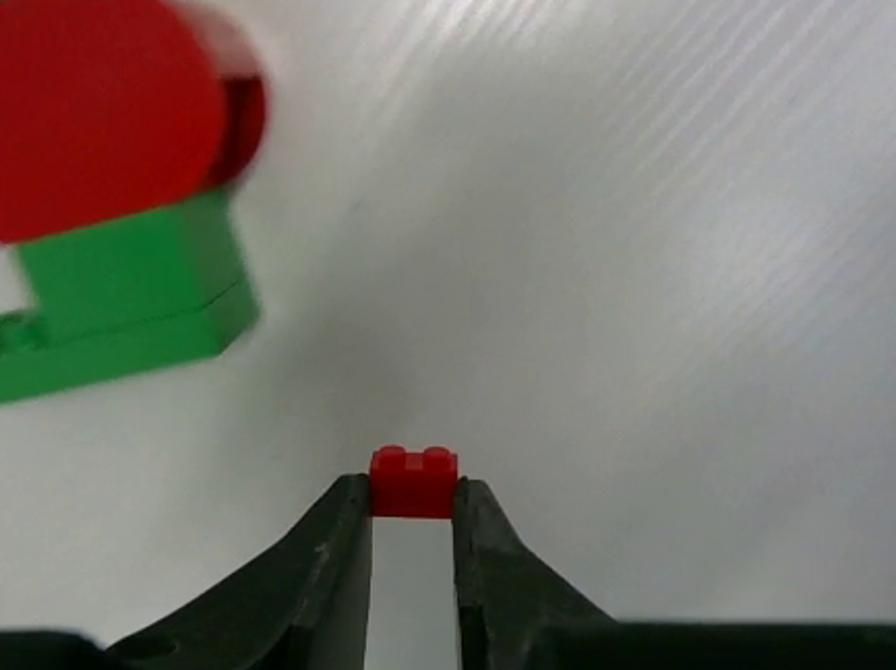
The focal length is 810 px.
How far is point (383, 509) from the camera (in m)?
0.142
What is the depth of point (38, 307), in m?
0.145
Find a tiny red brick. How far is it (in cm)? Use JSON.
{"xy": [410, 482], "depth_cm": 14.0}
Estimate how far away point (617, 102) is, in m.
0.156
